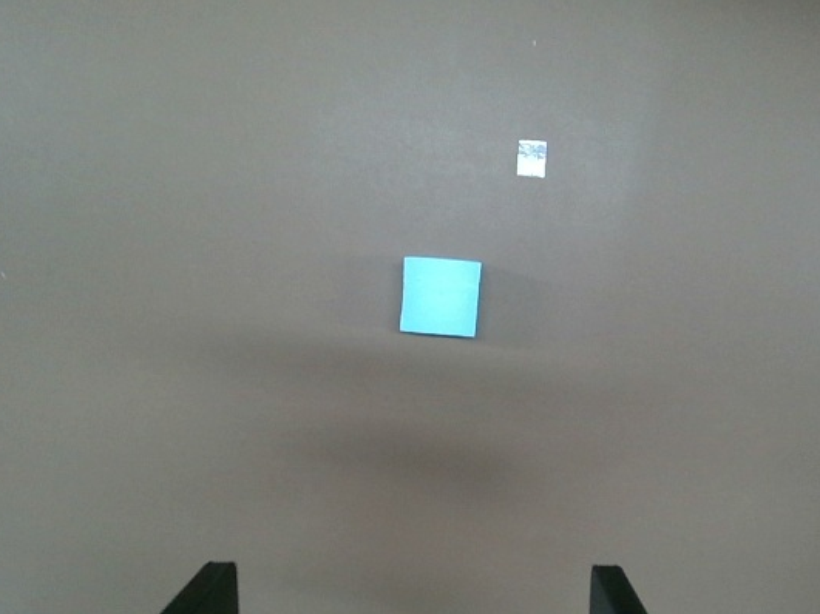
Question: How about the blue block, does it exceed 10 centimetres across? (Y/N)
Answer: N.

